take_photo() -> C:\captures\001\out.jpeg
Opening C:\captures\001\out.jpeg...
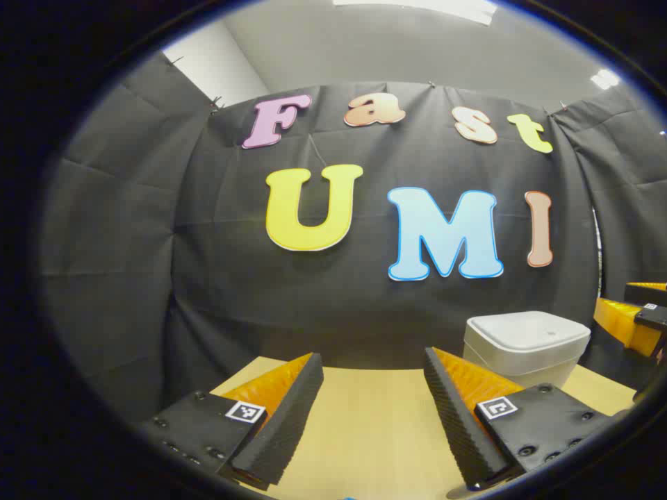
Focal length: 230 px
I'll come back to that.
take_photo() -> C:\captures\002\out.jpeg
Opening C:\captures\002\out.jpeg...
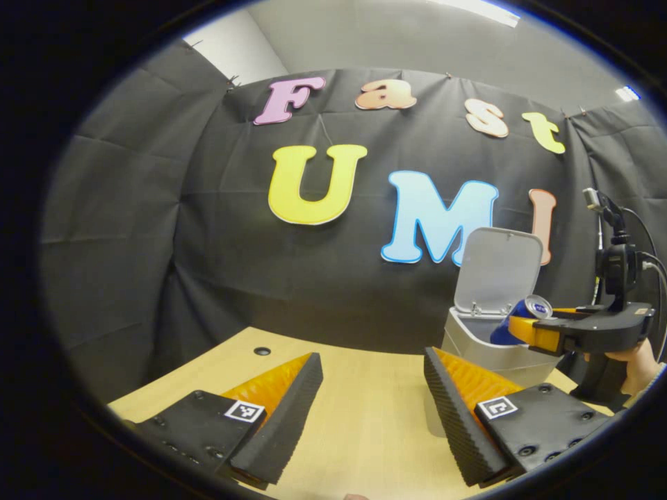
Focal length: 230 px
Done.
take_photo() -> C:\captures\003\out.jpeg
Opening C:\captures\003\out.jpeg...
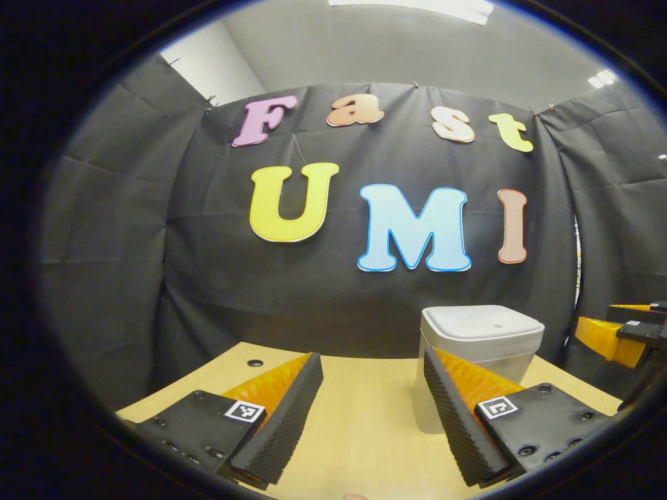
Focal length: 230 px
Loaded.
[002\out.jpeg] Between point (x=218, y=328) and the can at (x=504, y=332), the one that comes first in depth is the can at (x=504, y=332).
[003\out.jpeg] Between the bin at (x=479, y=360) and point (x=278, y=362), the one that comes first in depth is the bin at (x=479, y=360).
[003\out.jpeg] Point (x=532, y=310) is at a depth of 575mm.
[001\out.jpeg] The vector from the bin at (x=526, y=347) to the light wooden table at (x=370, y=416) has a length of 403mm.
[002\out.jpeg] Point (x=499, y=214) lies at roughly 561mm from the camera.
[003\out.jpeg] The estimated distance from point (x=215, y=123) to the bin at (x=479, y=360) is 1381mm.
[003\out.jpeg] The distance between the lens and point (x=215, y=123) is 844mm.
